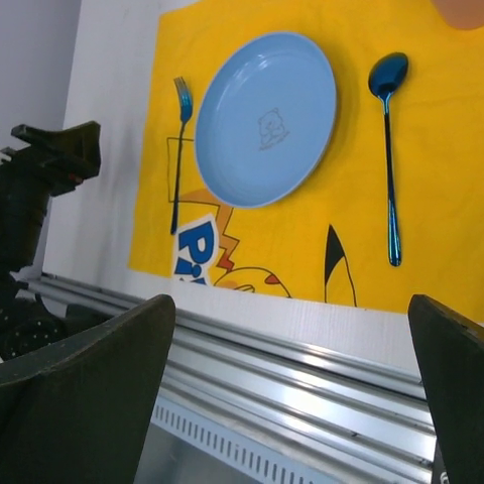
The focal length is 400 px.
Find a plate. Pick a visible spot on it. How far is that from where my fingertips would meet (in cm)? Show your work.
Where the fingertips would meet: pixel (290, 299), depth ≈ 14.9 cm
Plate: pixel (267, 110), depth ≈ 46.2 cm
Forward = object depth − fingertip depth = 46.2 − 14.9 = 31.3 cm
Right of the fingertips ≈ -3.5 cm
Down from the fingertips ≈ -17.8 cm
Straight-line distance = √(forward² + right² + down²) = √(31.3² + (-3.5)² + (-17.8)²) = 36.2 cm
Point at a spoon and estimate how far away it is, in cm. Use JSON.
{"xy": [388, 73], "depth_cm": 37.5}
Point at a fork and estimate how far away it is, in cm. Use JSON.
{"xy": [183, 90], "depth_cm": 54.9}
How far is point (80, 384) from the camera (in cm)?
8.3
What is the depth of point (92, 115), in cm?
69.3
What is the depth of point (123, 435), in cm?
10.5
